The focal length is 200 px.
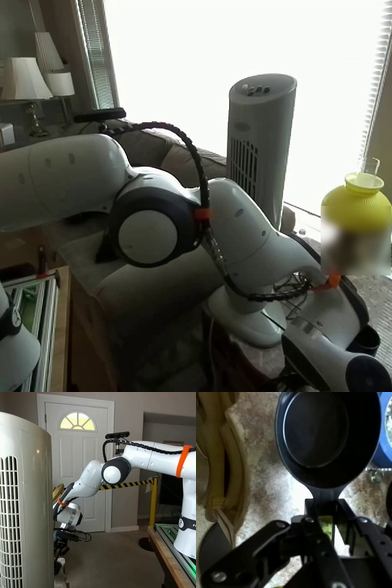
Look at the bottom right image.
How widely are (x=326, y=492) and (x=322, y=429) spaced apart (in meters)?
0.053

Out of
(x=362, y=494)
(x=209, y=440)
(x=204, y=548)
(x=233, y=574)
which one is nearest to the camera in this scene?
(x=233, y=574)

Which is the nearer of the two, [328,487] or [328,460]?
[328,487]

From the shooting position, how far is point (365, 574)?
3.40 inches

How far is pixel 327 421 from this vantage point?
0.166m

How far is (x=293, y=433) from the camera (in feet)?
0.535

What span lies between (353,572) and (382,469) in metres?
0.212

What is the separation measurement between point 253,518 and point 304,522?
8.3 centimetres

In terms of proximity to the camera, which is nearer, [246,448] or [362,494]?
[246,448]

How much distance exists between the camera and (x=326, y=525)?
16.5 centimetres

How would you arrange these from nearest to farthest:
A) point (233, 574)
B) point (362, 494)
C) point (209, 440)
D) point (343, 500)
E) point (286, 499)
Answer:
point (233, 574)
point (343, 500)
point (286, 499)
point (362, 494)
point (209, 440)

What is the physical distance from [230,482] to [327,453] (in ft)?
0.558

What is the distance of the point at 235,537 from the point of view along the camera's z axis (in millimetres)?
188

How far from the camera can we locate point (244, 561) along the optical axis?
8.9 cm

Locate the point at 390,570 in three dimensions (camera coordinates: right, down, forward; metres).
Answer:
(0.037, 0.031, 0.077)

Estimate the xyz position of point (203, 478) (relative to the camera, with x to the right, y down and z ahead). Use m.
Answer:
(-0.310, -0.040, 0.678)

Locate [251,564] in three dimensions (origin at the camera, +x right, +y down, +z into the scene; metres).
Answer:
(-0.019, 0.033, 0.089)

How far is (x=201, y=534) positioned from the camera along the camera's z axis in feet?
2.259

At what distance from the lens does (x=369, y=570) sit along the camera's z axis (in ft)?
0.292

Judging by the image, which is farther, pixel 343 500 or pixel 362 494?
pixel 362 494

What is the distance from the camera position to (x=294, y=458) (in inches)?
6.66

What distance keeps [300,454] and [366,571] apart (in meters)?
0.108

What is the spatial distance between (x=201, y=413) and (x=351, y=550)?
0.310 m
